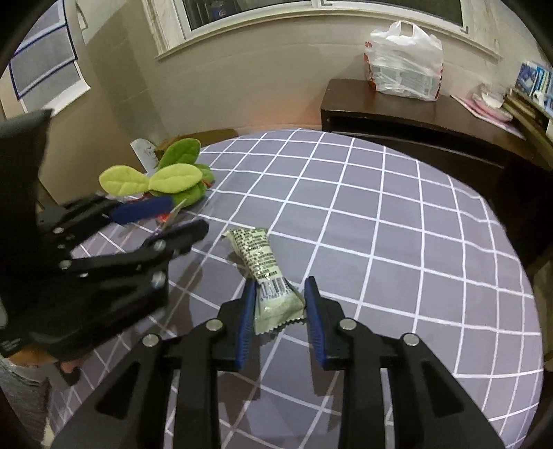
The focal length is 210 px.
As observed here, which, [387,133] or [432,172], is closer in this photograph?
[432,172]

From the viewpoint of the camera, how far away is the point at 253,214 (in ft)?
0.584

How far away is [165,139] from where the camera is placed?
1.158 meters

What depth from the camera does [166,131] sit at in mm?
1112

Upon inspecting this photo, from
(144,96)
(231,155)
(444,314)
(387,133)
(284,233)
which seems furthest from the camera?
(144,96)

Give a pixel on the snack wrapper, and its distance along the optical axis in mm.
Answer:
(263, 259), 128 mm

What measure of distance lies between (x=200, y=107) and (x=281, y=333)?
45.90 inches

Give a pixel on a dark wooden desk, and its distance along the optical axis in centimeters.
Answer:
(415, 114), 40.1 centimeters

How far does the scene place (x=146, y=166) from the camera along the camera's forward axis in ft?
3.154

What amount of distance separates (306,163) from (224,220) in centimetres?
10.1

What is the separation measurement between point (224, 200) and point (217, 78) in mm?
940

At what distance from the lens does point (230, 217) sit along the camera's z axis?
0.593 ft

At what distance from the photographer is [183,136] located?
1093 mm

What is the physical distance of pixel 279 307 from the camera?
0.372 ft

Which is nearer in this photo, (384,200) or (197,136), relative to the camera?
(384,200)

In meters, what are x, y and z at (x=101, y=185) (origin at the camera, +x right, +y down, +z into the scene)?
(-0.185, -0.048, 0.162)

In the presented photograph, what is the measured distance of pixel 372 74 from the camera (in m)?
0.496

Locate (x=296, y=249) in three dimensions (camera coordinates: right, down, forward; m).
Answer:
(0.013, 0.013, 0.150)
